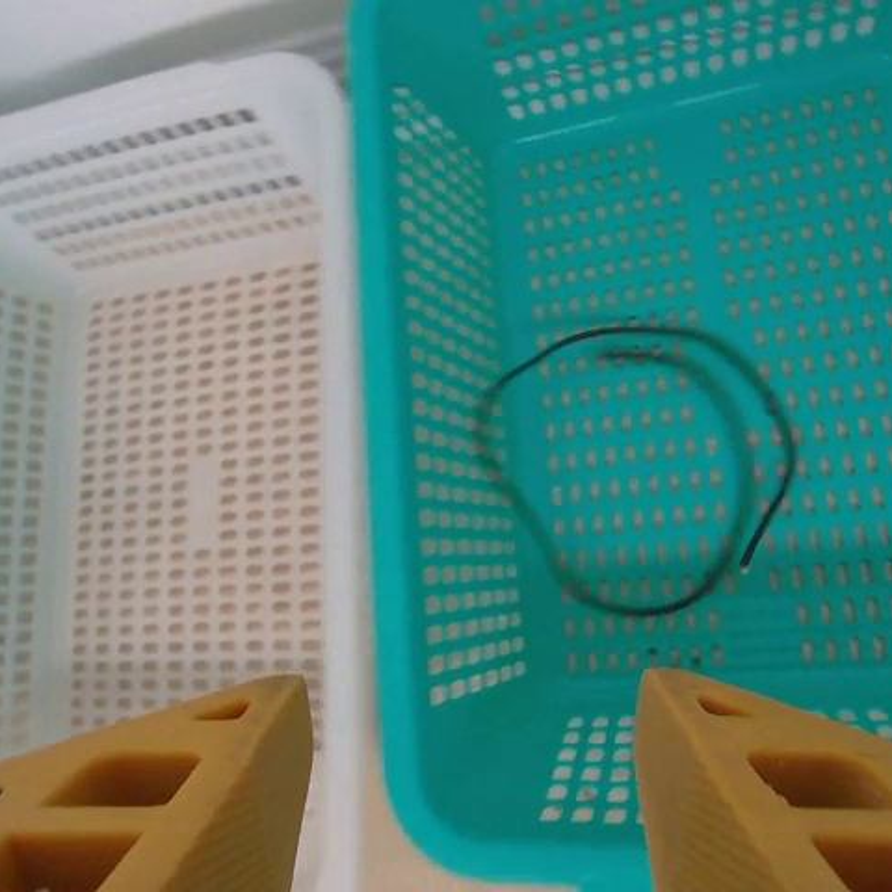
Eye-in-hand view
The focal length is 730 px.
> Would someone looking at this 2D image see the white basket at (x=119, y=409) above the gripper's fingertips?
Yes
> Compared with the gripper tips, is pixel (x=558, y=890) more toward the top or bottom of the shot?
Bottom
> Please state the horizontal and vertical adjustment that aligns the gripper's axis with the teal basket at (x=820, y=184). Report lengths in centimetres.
Right by 15.6 centimetres; up by 2.8 centimetres
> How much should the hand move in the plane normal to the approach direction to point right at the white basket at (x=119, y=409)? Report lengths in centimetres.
Left by 20.5 centimetres; down by 10.0 centimetres
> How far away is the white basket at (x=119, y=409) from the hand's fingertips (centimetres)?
38.6 centimetres
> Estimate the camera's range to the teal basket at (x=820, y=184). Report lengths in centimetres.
33.0 centimetres
